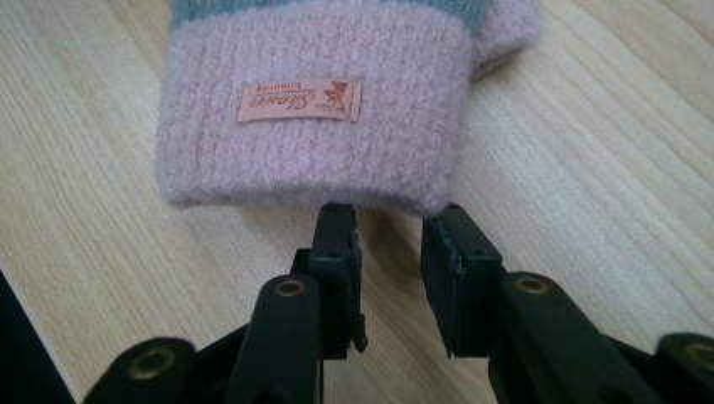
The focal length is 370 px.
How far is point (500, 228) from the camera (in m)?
0.12
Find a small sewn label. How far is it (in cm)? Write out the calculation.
Location: (305, 96)
Edge pixels: (243, 100), (359, 98)
Size in the image = √((359 − 243)² + (100 − 98)²) = 116 px
Physical size ≈ 2.9 cm
Depth = focal length × physical size / size in the image = 370 × 2.9 / 116 = 9.2 cm
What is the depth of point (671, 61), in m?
0.12
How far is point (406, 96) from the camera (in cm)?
9.0
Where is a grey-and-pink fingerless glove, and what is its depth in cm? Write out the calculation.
Location: (277, 138)
Edge pixels: (164, 96), (463, 108)
Size in the image = √((463 − 164)² + (108 − 96)²) = 299 px
Physical size ≈ 7.9 cm
Depth = focal length × physical size / size in the image = 370 × 7.9 / 299 = 9.8 cm
